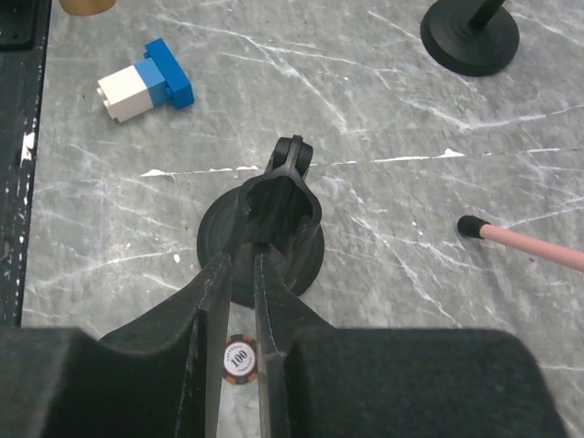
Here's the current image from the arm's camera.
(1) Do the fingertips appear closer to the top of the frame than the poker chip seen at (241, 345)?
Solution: Yes.
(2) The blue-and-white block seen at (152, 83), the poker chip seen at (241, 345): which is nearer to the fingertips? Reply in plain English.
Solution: The answer is the poker chip.
